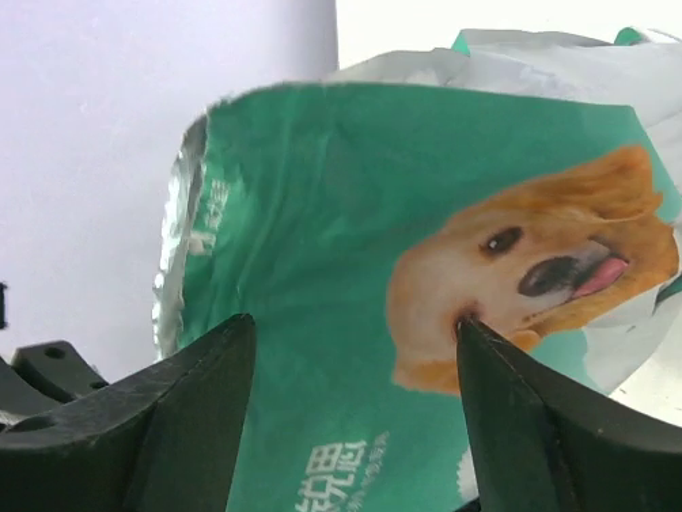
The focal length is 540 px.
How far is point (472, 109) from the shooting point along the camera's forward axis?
0.147m

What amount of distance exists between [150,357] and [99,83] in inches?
12.12

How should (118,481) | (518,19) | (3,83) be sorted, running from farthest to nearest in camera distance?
(3,83) → (518,19) → (118,481)

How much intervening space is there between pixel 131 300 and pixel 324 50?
0.387m

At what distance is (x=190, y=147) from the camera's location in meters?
0.130

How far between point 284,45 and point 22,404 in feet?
1.868

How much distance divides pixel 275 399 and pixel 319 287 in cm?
3.6

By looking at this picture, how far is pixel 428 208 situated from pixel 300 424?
2.91 inches

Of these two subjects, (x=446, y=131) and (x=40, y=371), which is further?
(x=40, y=371)

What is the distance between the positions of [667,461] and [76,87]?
0.614m

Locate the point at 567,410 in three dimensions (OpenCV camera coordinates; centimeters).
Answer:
(3.4, 2.3, 7.9)

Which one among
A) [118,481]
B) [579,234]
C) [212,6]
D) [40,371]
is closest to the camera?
[118,481]

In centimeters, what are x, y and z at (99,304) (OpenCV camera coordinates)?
(-26.2, 5.4, 59.4)

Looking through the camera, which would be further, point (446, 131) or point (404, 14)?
point (404, 14)

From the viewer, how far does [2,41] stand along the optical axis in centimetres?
51.0

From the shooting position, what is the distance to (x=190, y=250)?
13.3 centimetres

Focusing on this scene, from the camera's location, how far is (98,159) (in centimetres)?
57.1

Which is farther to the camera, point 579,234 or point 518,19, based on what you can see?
point 518,19

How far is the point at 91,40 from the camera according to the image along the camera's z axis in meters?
0.552

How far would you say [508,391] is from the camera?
0.306ft

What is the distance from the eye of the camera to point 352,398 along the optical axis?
16.5cm

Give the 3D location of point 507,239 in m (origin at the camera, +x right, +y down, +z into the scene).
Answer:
(0.054, -0.005, 0.171)

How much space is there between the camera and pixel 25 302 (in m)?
0.552
